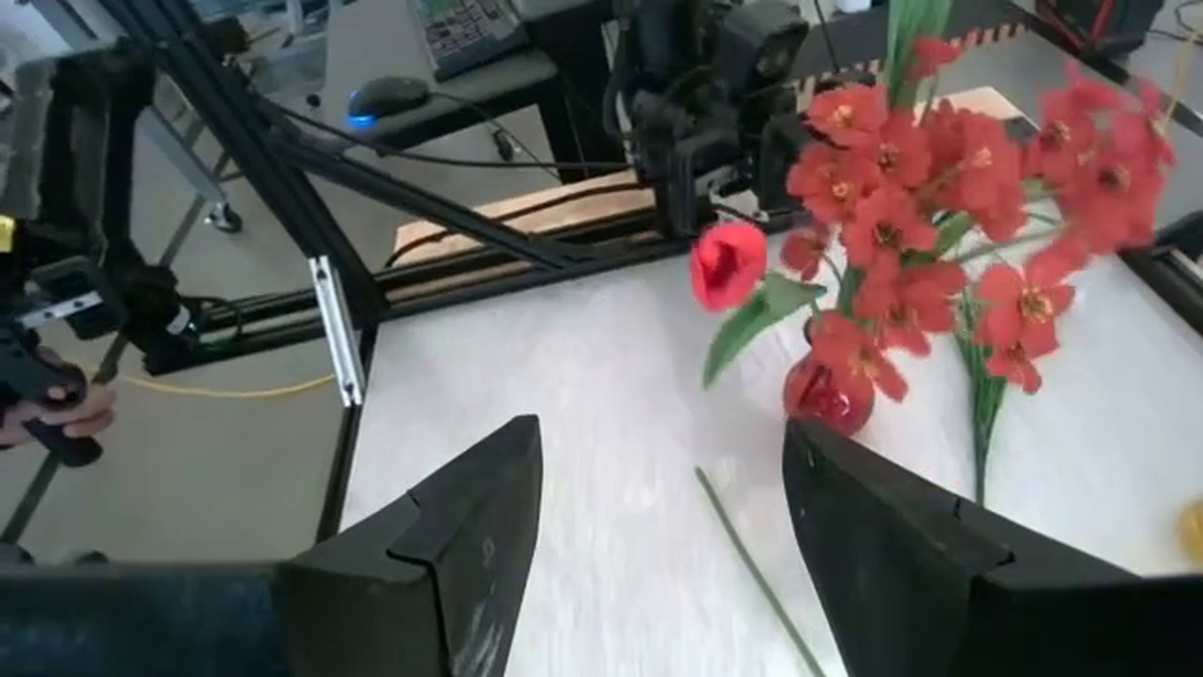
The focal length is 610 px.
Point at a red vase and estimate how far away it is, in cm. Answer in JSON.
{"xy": [816, 401], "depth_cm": 46.3}
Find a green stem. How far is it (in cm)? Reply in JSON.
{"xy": [703, 480], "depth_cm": 48.7}
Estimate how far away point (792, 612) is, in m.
0.410
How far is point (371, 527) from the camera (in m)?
0.065
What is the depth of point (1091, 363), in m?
0.483
